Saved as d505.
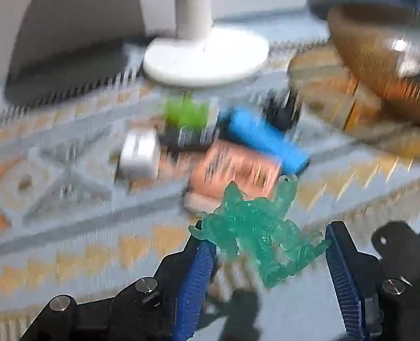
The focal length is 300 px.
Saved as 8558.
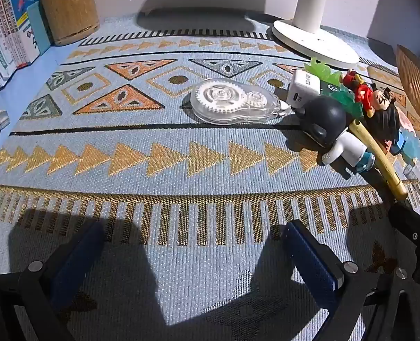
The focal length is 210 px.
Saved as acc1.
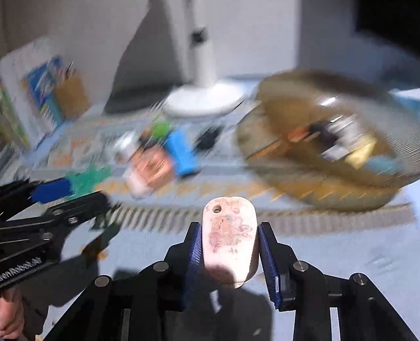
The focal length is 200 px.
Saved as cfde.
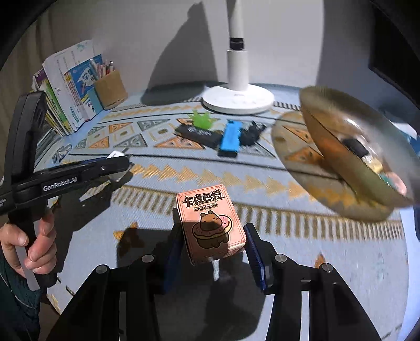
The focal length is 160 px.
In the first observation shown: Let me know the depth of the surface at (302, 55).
14.3 inches

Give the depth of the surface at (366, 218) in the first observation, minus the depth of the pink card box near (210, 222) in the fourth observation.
3.3 inches

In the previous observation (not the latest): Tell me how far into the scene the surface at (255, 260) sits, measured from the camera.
4.2 inches

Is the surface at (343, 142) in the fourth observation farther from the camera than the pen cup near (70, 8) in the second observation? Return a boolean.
false

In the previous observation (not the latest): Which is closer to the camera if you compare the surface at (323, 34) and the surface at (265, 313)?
the surface at (265, 313)

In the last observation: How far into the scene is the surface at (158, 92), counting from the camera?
16.4 inches

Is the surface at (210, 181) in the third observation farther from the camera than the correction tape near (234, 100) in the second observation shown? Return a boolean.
true

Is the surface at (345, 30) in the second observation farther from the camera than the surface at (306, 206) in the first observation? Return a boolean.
true

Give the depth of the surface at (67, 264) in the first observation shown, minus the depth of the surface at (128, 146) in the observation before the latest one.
-3.6 inches

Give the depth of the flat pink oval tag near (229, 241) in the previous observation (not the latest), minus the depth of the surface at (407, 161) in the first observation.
-4.5 inches

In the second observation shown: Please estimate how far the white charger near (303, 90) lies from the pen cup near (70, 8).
14.2 inches

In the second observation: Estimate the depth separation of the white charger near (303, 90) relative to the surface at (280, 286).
2.3 inches

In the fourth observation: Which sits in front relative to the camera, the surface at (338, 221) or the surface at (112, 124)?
the surface at (338, 221)

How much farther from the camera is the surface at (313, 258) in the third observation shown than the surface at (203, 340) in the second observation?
2.7 inches

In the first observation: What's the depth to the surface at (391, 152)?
9.2 inches

